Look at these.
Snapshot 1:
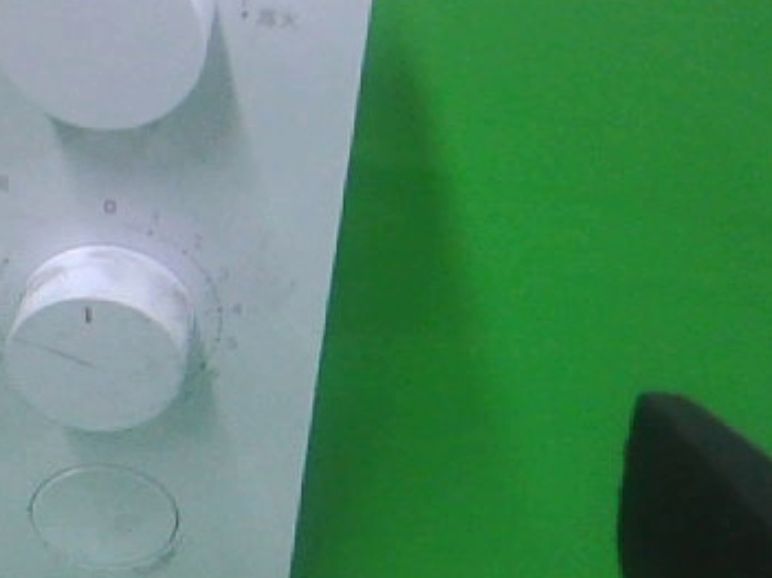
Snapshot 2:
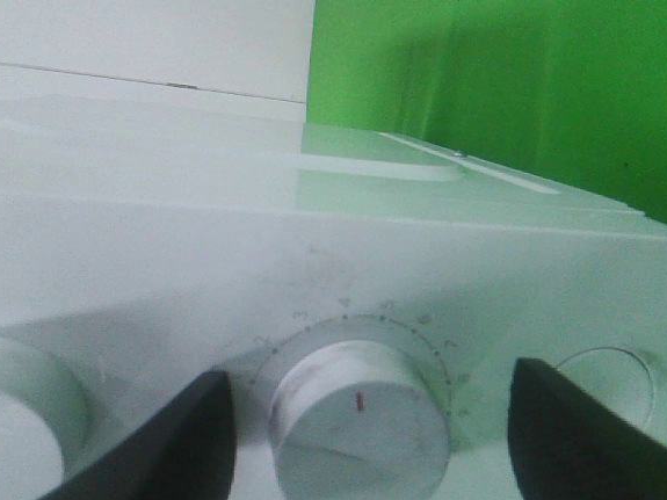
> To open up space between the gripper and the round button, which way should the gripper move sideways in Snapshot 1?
right
